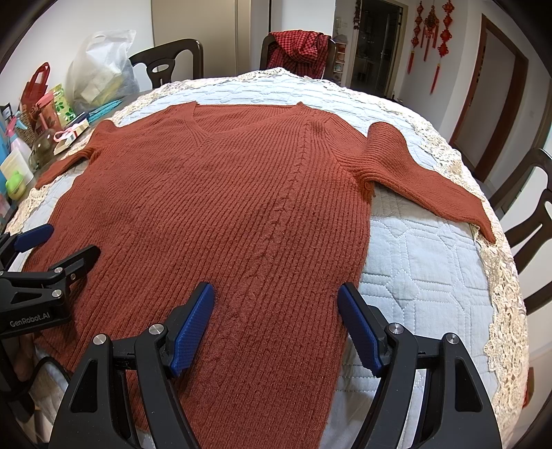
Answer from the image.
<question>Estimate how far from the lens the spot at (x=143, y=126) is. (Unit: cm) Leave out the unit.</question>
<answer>25.6</answer>
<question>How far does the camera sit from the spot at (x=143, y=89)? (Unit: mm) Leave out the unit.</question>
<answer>659</answer>
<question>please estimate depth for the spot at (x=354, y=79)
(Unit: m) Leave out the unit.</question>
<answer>2.761</answer>
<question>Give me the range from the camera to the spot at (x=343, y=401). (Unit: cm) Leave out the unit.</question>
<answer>8.1</answer>
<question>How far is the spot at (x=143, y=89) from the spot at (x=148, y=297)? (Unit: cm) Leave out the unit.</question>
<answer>101.8</answer>
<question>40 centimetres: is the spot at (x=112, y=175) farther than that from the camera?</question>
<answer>no</answer>
